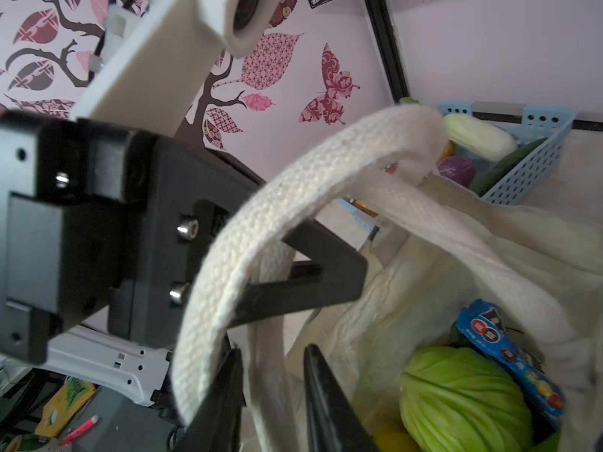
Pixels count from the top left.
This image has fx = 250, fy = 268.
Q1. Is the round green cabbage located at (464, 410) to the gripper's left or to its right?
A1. right

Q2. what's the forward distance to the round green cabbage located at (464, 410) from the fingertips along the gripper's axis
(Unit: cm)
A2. about 5.3 cm

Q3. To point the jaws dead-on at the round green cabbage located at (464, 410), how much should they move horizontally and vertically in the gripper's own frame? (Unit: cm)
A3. 15.8 cm right / 13.7 cm down

